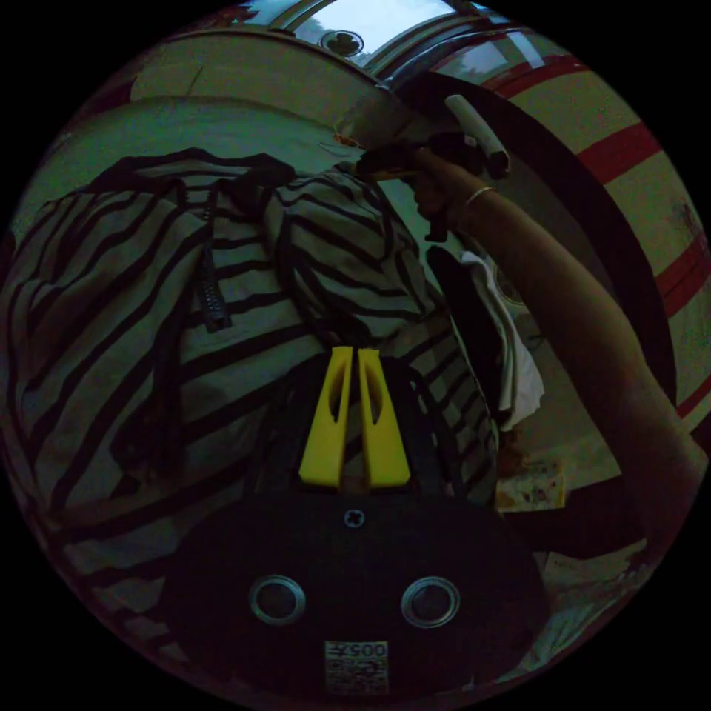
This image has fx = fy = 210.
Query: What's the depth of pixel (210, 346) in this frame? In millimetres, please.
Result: Roughly 165 millimeters.
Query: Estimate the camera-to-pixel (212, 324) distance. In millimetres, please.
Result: Roughly 172 millimeters.
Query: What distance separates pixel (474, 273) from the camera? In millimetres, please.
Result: Roughly 491 millimeters.
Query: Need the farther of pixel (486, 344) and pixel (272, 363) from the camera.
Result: Pixel (486, 344).
